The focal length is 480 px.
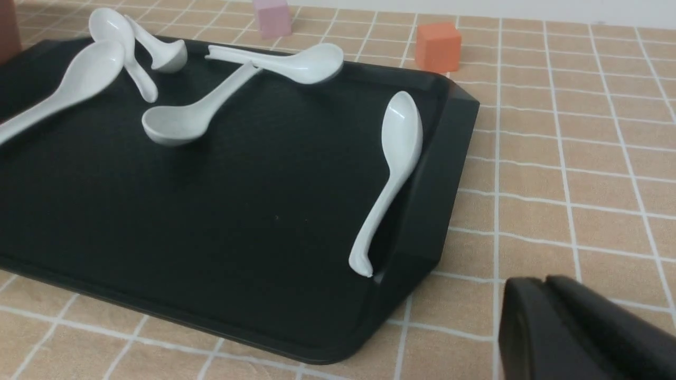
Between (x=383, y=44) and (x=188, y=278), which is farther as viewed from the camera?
(x=383, y=44)

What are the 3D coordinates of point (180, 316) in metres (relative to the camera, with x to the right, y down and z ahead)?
(-0.088, 0.069, 0.269)

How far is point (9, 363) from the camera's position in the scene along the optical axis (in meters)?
0.261

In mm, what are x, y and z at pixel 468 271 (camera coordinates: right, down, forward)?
(81, 48, 297)

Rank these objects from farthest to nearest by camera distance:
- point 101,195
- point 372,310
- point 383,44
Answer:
point 383,44 > point 101,195 > point 372,310

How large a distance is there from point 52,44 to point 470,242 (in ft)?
1.446

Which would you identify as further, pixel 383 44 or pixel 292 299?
pixel 383 44

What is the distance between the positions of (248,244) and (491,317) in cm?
15.5

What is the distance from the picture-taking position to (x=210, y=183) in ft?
1.148

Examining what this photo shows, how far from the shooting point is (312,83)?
442 mm

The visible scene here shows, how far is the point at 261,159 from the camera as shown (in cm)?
36.6

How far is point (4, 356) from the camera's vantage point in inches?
10.41

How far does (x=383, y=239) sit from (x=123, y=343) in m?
0.161

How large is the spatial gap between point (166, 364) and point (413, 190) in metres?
0.177

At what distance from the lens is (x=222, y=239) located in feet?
1.030

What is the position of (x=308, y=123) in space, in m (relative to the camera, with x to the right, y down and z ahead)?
(-0.024, -0.058, 0.397)

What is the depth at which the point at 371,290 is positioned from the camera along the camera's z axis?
0.922ft

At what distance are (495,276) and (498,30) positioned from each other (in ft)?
1.133

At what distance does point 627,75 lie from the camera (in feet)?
1.506

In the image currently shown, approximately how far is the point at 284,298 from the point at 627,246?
0.727ft

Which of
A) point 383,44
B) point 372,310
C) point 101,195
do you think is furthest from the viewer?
point 383,44

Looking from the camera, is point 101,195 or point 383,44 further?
point 383,44

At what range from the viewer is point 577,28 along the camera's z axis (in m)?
0.533
